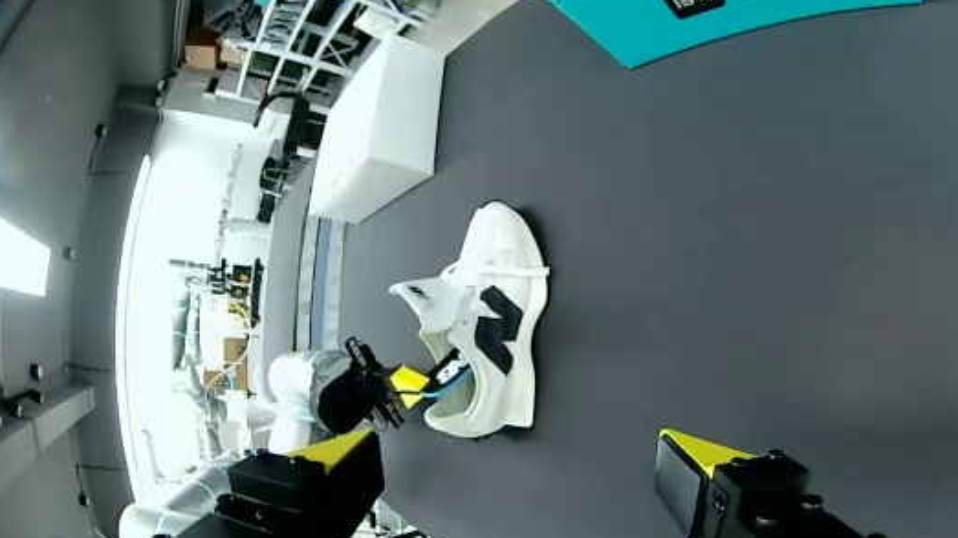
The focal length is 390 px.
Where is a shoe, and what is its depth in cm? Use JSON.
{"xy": [479, 312], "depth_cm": 42.6}
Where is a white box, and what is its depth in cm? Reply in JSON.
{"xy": [376, 152], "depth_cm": 59.1}
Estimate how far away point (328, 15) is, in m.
3.180
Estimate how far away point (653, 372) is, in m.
0.357
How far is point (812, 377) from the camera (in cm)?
24.7
